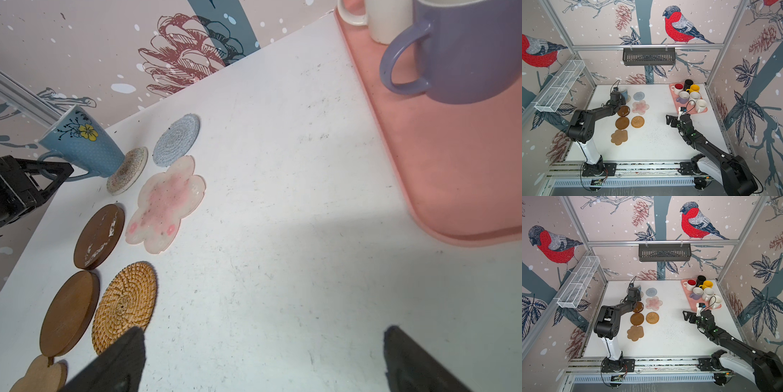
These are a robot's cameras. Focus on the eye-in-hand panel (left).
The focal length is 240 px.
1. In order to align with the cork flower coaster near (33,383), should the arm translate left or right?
left
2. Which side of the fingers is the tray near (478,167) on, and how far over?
right 16.7 cm
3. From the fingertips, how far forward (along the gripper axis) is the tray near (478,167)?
11.2 cm
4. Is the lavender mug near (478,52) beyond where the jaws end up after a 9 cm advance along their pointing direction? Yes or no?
yes
